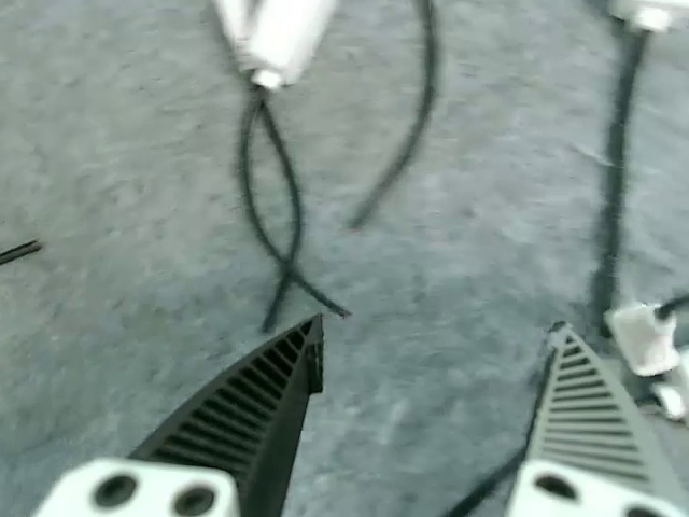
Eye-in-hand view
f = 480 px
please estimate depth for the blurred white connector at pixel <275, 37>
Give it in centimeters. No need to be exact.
21 cm
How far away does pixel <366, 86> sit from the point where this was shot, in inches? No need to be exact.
9 in
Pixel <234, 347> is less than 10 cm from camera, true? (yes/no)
no
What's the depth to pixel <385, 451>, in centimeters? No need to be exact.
19 cm
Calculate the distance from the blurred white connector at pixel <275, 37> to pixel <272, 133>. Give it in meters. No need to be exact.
0.04 m
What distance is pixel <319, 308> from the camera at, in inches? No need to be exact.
8 in
